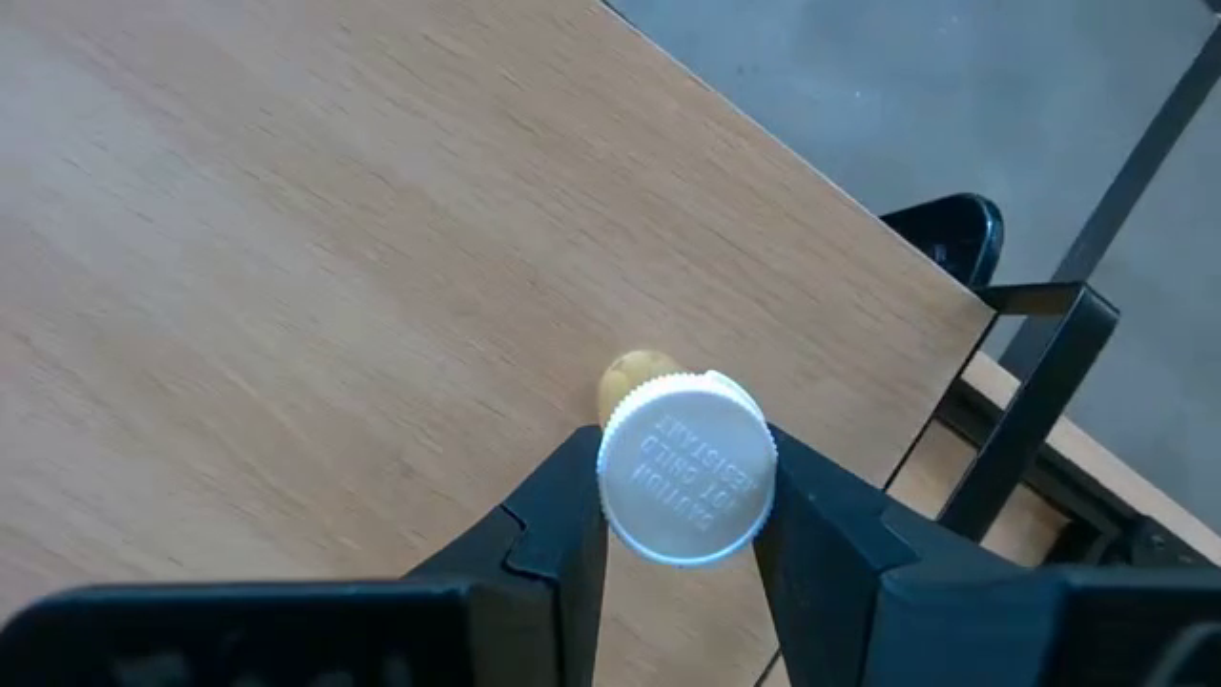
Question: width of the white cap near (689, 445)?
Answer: 25 mm

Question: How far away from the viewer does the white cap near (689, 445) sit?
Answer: 84 mm

